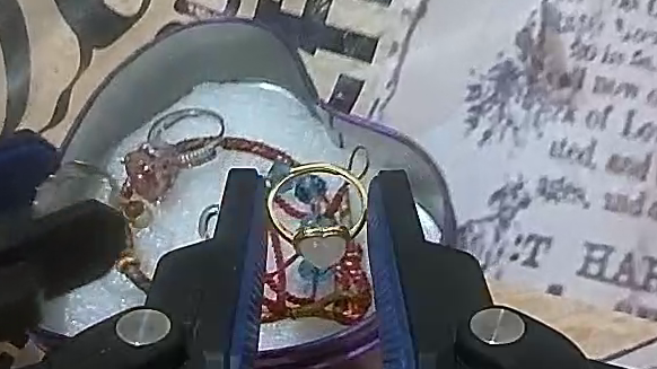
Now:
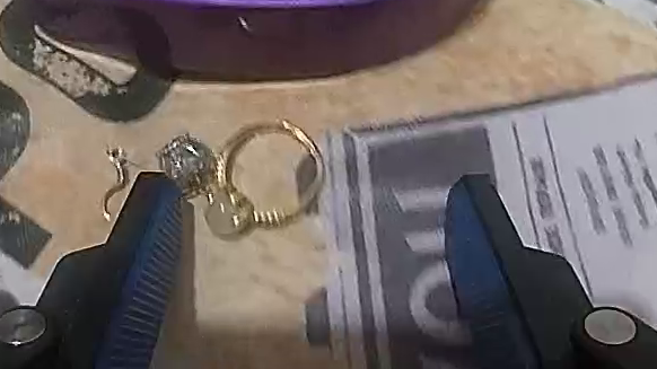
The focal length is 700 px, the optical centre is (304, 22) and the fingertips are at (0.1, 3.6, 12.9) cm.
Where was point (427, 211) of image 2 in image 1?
out of view
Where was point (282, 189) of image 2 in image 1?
out of view
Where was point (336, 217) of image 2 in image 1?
out of view
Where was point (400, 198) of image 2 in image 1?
out of view
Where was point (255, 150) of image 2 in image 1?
out of view
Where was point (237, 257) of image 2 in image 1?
out of view
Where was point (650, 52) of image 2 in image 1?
[608, 336]
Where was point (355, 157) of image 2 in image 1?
out of view
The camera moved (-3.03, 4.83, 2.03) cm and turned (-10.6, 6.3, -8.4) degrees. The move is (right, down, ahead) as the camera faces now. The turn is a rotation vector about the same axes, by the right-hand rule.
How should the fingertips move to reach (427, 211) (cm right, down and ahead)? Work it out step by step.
Same point in image 1: out of view, so can't triangulate
Depth: about 12.4 cm
Right of the camera: about 2.3 cm
Down from the camera: about 3.5 cm
Offset = (right, down, depth) - fingertips = (2.3, 3.5, 12.4) - (0.1, 3.6, 12.9) = (2.2, -0.1, -0.5) cm
Between the fingers? maybe
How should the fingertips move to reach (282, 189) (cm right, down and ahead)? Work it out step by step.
Same point in image 1: out of view, so can't triangulate
Depth: about 12.8 cm
Right of the camera = (x - centre x) * depth / focal length = (282 - 304) * 12.8 / 700 = -0.4 cm
Down from the camera = (y - centre y) * depth / focal length = (189 - 22) * 12.8 / 700 = 3.1 cm
Offset = (right, down, depth) - fingertips = (-0.4, 3.1, 12.8) - (0.1, 3.6, 12.9) = (-0.5, -0.5, -0.1) cm
Between the fingers? yes
